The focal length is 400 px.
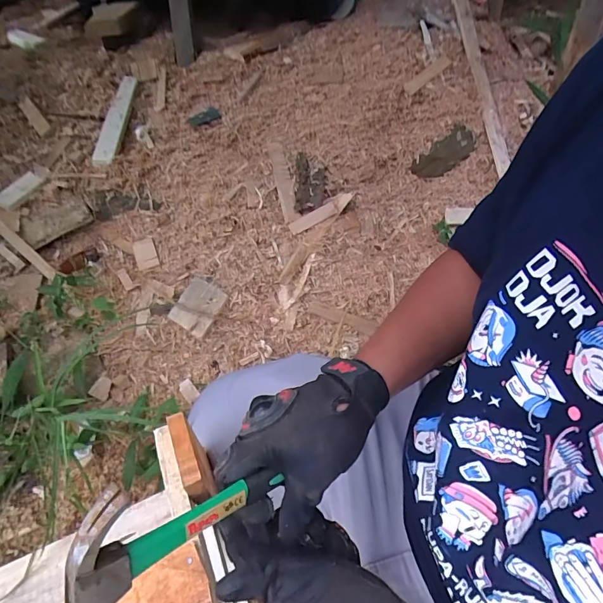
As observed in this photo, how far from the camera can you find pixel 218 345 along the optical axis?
0.849 metres

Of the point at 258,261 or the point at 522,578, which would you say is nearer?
the point at 522,578

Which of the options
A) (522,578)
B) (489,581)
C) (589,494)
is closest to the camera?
(589,494)

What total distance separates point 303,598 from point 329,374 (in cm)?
16.4

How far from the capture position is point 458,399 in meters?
0.299

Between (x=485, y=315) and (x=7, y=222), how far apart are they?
1.010m

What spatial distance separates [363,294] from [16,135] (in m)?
0.945

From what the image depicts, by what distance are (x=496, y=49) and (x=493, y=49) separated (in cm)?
1.7

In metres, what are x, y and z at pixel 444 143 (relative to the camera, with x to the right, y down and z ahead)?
(0.342, -0.379, 0.958)

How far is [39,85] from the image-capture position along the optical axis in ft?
3.499

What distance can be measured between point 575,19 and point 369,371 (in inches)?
40.06

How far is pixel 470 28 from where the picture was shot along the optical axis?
1.029 metres

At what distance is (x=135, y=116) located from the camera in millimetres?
1011

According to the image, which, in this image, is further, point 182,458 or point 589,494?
point 182,458

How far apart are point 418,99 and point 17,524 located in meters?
1.184

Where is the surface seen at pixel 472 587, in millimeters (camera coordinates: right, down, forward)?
(124, 207, 290)

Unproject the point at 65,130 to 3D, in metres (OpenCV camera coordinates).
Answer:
(-0.592, -0.430, 1.003)

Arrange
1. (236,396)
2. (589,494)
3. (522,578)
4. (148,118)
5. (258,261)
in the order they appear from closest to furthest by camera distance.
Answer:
(589,494) < (522,578) < (236,396) < (258,261) < (148,118)

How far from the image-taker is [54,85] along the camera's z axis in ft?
3.530

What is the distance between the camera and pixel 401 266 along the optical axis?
2.994 ft

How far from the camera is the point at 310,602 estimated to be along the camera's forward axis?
0.264 meters

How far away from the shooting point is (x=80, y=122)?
1009 mm

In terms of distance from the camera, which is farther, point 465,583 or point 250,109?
point 250,109
